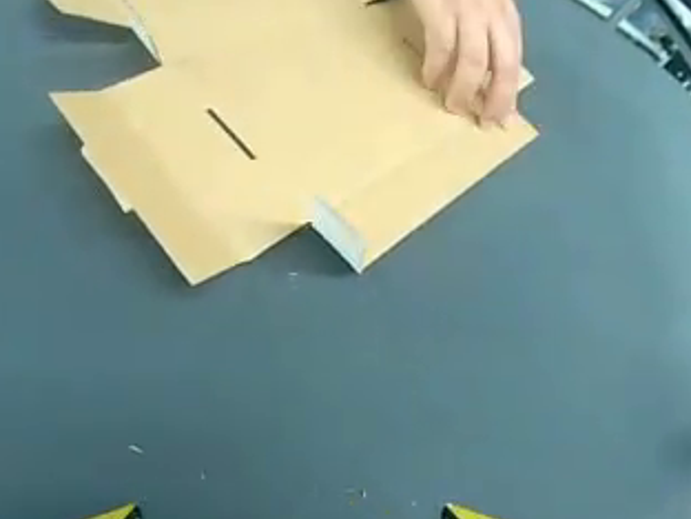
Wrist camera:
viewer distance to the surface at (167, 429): 19 centimeters
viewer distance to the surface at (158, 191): 23 centimeters
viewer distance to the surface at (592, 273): 33 centimeters
